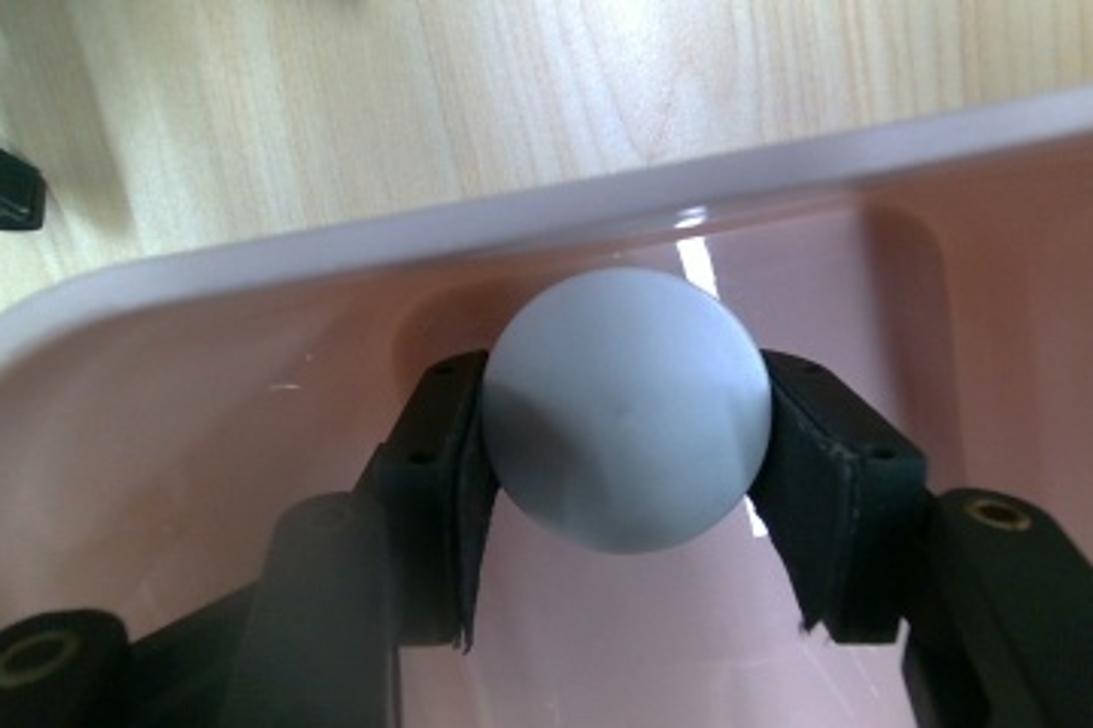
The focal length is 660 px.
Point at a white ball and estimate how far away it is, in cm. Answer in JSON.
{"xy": [626, 389], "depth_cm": 8.8}
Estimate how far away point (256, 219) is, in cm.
16.4
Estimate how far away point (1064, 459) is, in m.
0.174
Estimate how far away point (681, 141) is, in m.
0.162
